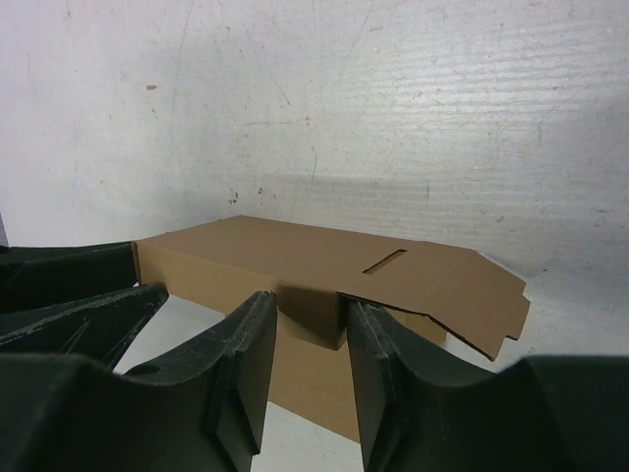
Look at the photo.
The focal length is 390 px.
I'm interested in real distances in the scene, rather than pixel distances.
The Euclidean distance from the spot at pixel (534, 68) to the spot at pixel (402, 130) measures 6 cm.
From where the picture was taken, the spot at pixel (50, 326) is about 18 cm away.
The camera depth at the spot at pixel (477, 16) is 16 cm.
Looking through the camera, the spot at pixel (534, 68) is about 15 cm away.
